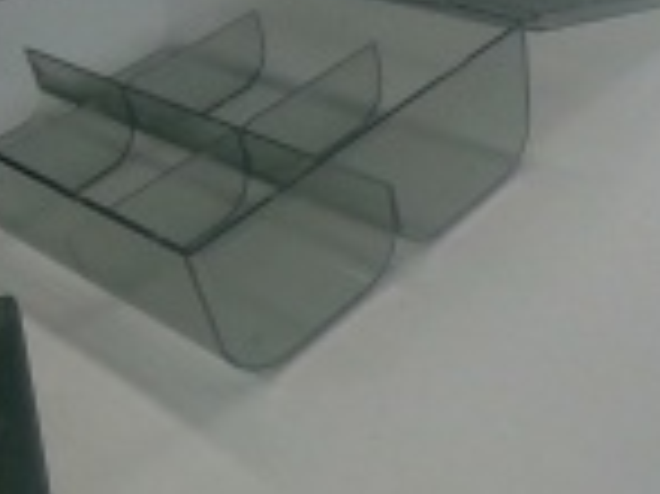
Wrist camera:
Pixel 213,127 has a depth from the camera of 0.301 metres.
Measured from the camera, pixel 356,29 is 0.325 metres away.
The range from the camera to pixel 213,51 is 0.381 metres.
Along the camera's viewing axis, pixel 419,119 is 0.252 metres out.
